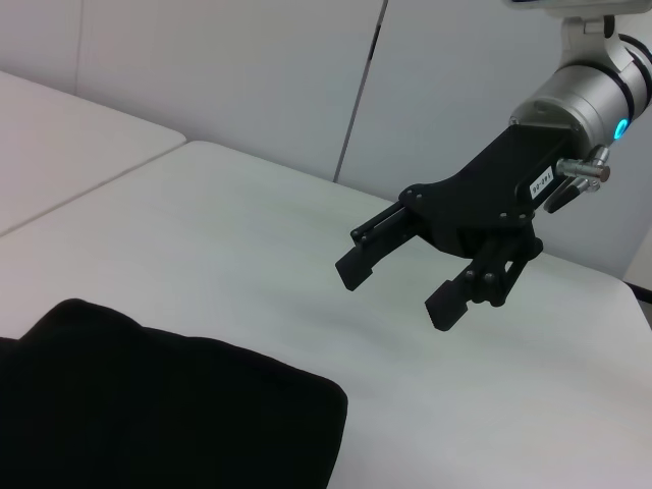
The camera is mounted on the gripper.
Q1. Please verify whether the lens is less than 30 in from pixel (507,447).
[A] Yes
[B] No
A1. [A]

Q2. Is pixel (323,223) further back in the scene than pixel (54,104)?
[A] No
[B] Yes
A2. [A]

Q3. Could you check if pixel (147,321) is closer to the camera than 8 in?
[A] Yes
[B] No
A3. [B]

